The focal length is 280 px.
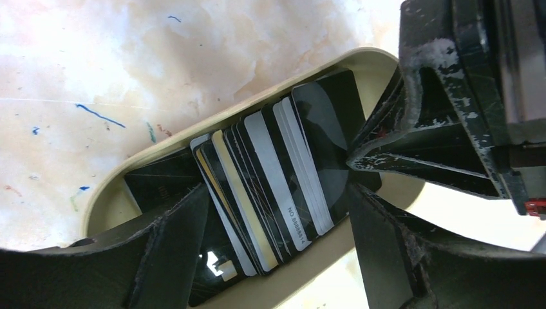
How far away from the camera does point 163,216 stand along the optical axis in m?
0.10

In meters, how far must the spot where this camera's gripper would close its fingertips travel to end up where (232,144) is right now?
0.04

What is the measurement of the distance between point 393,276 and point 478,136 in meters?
0.05

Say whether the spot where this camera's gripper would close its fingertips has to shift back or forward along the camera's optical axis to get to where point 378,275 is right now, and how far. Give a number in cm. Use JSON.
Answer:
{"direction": "back", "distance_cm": 4.5}

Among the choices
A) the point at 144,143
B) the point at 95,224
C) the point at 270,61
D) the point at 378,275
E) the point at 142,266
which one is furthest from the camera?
the point at 270,61

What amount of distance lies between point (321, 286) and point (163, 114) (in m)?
0.16

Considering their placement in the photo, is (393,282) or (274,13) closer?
(393,282)

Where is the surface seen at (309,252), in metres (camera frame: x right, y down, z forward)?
(0.018, 0.057, 0.161)

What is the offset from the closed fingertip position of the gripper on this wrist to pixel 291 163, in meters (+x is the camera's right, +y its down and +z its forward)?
(0.008, -0.014, 0.001)

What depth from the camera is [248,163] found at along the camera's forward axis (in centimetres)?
14.1

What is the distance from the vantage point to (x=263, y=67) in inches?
6.88

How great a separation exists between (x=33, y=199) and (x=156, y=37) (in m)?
0.10

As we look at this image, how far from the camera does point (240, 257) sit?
0.15m

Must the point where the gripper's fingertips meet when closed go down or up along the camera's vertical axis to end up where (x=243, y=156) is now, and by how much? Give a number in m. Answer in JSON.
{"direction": "up", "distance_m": 0.018}

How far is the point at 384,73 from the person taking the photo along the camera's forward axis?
0.554 ft

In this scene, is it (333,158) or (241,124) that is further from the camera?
(333,158)

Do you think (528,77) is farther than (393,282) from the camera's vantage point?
No

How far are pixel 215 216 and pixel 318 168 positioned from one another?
0.06m

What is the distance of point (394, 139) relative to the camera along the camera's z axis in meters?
0.11

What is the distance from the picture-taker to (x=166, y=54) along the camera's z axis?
0.506ft

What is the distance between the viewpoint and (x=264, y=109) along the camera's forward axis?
137 mm

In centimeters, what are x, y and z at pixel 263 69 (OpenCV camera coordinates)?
(-0.9, -5.4, 17.5)

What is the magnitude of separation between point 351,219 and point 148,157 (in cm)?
10.5

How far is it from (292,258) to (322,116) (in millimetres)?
84

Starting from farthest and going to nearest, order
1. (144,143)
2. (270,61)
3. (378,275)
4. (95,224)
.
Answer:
(270,61) → (144,143) → (95,224) → (378,275)

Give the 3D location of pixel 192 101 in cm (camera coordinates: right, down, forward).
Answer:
(-5.0, -3.1, 16.1)

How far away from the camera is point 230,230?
0.487 ft
